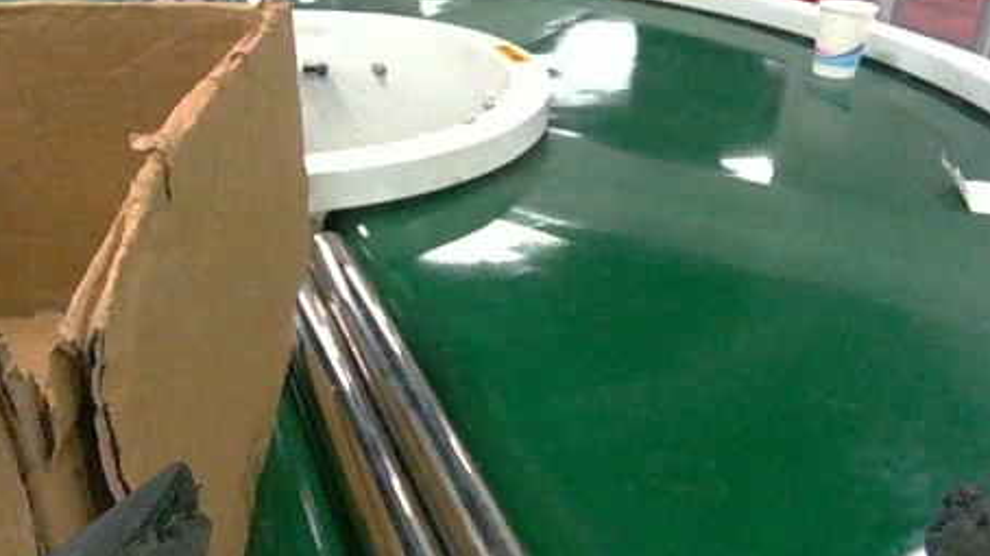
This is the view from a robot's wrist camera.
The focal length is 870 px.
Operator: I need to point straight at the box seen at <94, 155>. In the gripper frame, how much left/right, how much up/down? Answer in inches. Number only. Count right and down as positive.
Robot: (-8.9, 3.8)
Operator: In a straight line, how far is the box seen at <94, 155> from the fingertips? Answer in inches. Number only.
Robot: 17.3
